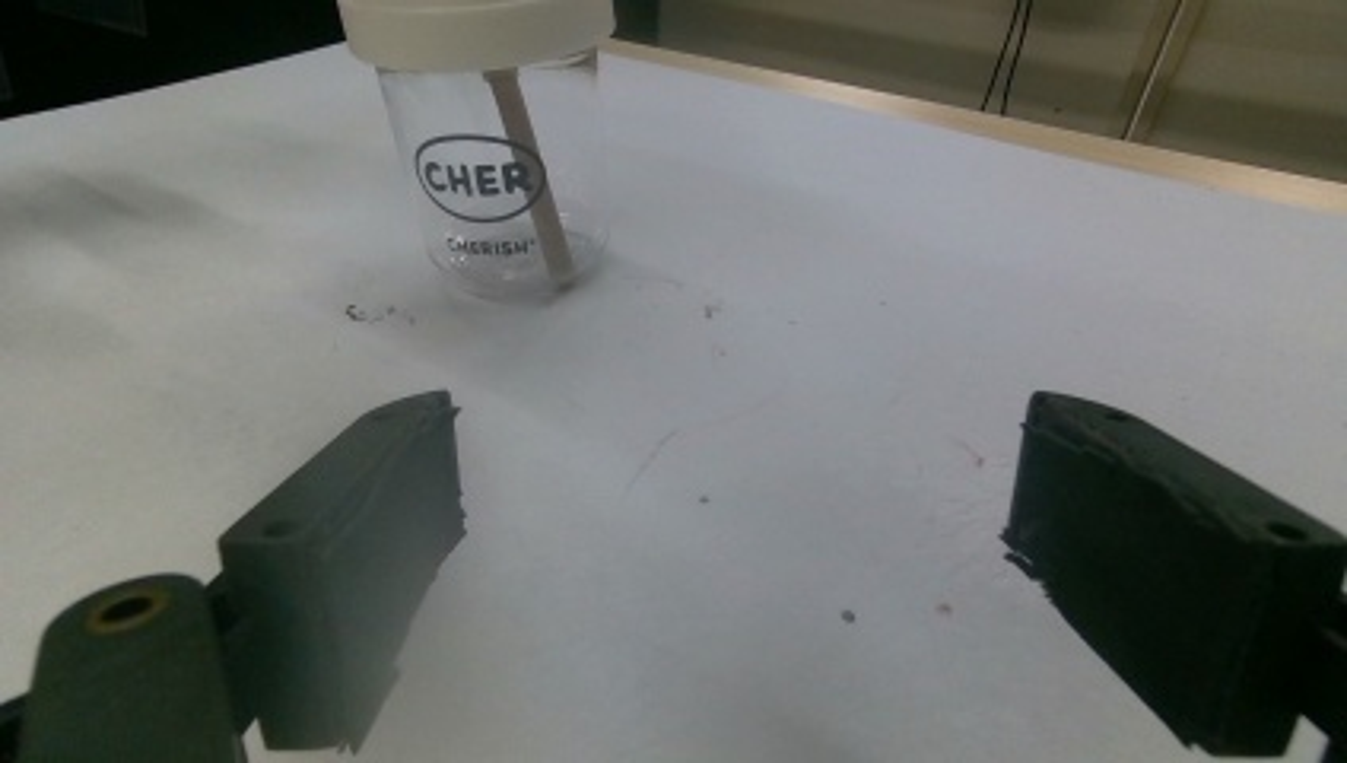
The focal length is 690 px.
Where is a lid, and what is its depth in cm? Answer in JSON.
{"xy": [414, 36], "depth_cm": 18.7}
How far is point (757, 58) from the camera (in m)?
1.565
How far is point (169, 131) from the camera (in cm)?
40.1
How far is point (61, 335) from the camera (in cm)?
24.4
